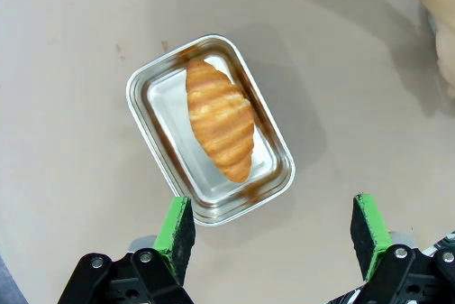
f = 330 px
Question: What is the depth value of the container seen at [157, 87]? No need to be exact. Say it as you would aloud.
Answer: thirty-seven centimetres

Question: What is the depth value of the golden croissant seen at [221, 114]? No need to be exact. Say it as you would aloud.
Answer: thirty-four centimetres

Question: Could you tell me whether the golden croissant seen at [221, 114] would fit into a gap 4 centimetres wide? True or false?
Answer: false

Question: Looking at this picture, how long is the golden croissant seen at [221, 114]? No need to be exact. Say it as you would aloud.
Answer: twelve centimetres

